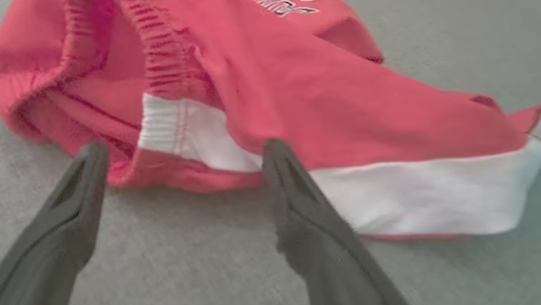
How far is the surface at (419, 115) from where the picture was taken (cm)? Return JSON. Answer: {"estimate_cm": 17.5}
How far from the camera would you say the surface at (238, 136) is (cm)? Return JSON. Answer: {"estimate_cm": 14.4}
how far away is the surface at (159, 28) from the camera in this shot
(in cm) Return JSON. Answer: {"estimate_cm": 12.8}
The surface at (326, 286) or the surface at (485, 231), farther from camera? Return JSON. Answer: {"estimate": "surface at (485, 231)"}
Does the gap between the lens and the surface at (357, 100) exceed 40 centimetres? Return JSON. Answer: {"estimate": false}
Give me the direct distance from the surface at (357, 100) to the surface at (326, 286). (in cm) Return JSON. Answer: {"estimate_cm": 10.8}
